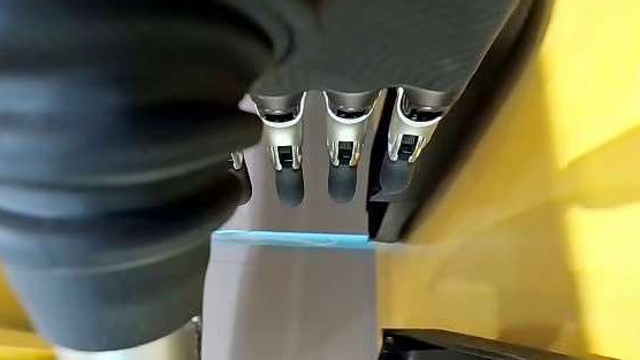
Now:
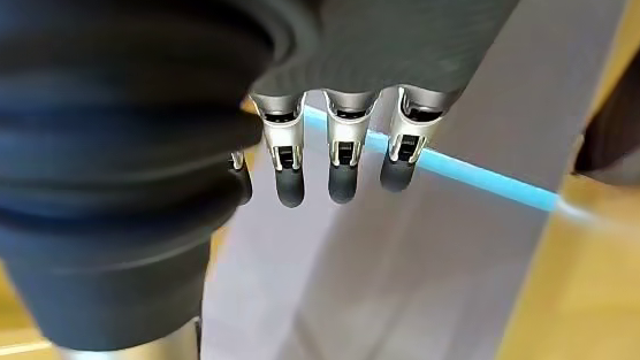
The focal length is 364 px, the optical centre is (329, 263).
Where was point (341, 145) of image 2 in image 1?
on the gripper
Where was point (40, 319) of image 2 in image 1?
on the gripper
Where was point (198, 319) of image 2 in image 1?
on the gripper
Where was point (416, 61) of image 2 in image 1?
on the gripper
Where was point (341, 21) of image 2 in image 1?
on the gripper
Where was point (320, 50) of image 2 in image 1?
on the gripper
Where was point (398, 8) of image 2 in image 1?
on the gripper
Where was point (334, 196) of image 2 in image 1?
on the gripper
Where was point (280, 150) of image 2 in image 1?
on the gripper
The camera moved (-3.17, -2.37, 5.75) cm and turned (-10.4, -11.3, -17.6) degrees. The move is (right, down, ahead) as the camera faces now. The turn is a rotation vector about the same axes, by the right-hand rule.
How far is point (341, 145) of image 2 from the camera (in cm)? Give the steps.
Match in image 1: it moves with the camera, so can't triangulate
Estimated depth ≈ 16.6 cm
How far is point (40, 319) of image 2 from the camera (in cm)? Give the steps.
Match in image 1: it moves with the camera, so can't triangulate
Estimated depth ≈ 6.3 cm
